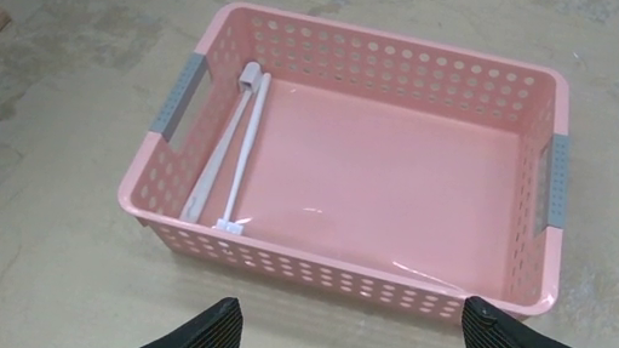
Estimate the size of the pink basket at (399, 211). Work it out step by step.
True span ~ 29.5 cm
Opposite edges: (157, 119), (564, 209)
Apparent span = sqrt((564 - 157)**2 + (209 - 119)**2) = 417 px
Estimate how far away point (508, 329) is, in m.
0.110
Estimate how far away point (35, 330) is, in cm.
38.4
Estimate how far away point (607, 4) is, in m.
0.597
